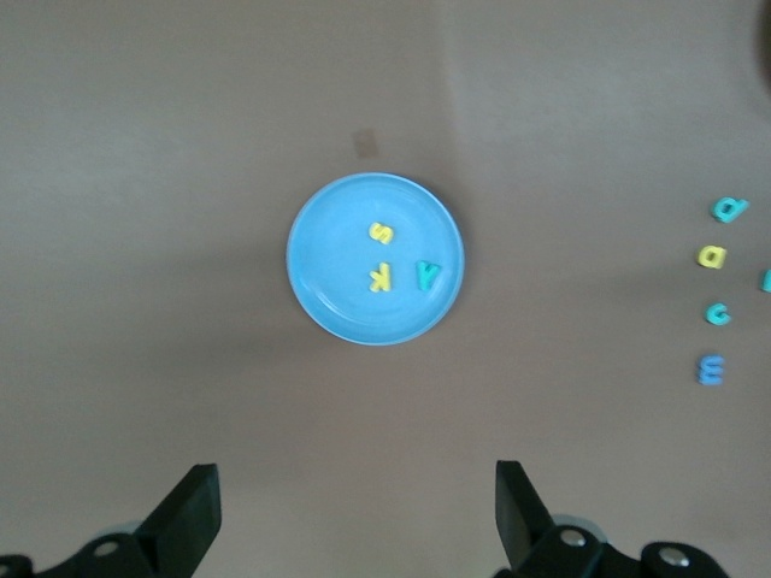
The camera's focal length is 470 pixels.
Straight-line range from the fingertips to the blue plate at (x=376, y=247): 15.6 in.
